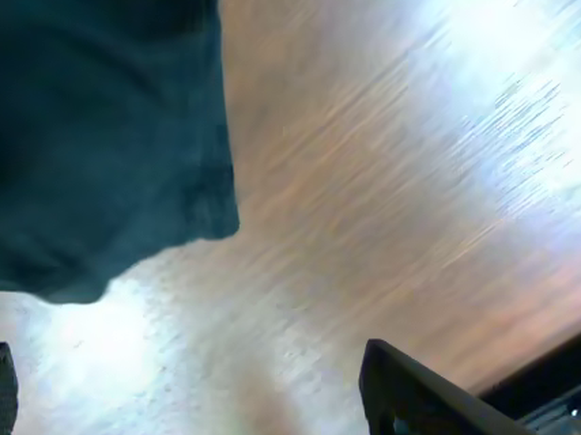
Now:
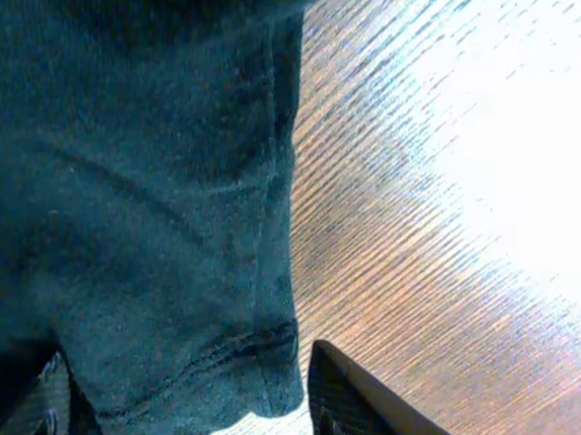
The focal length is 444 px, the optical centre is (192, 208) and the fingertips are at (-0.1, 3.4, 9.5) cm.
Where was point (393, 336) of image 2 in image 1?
[322, 195]
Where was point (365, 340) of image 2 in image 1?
[299, 198]
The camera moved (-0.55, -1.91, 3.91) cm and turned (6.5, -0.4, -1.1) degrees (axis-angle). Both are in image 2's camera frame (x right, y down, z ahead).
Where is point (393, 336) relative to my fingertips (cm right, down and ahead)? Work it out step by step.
Match in image 1: (322, 195)
Lens distortion: small
Without the rotation = (322, 195) rotated by (-6.5, 0.4, 1.1) degrees = (326, 248)
Disparity in y = 248 - 336 = -88 px
Pixels from centre = 248 - 208 = 40 px
Depth = (focal length * move down - pixels from centre * move ahead) / disparity = (444 * (-1.91) - 40 * 3.91) / (-88) = (-848.04 - 156.4) / (-88) = -1004.44 / (-88) = 11.4 cm
Right of the camera = (x - centre x) * depth / focal length = (393 - 192) * 11.4 / 444 = 5.2 cm
Down from the camera = (y - centre y) * depth / focal length = (336 - 208) * 11.4 / 444 = 3.3 cm
From the fingertips = (right, down, depth) - fingertips = (5.2, 3.3, 11.4) - (-0.1, 3.4, 9.5) = (5.3, -0.1, 1.9) cm
Would the fingertips close on that exact spot? no
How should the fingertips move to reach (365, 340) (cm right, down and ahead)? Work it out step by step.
Match in image 1: (299, 198)
Lens distortion: small
Without the rotation = (299, 198) rotated by (-6.5, 0.4, 1.1) degrees = (302, 251)
Disparity in y = 251 - 340 = -89 px
Pixels from centre = 251 - 208 = 43 px
Depth = (focal length * move down - pixels from centre * move ahead) / disparity = (444 * (-1.91) - 43 * 3.91) / (-89) = (-848.04 - 168.13) / (-89) = -1016.17 / (-89) = 11.4 cm
Right of the camera = (x - centre x) * depth / focal length = (365 - 192) * 11.4 / 444 = 4.4 cm
Down from the camera = (y - centre y) * depth / focal length = (340 - 208) * 11.4 / 444 = 3.4 cm
From the fingertips = (right, down, depth) - fingertips = (4.4, 3.4, 11.4) - (-0.1, 3.4, 9.5) = (4.5, 0.0, 1.9) cm
Would the fingertips close on that exact spot? no
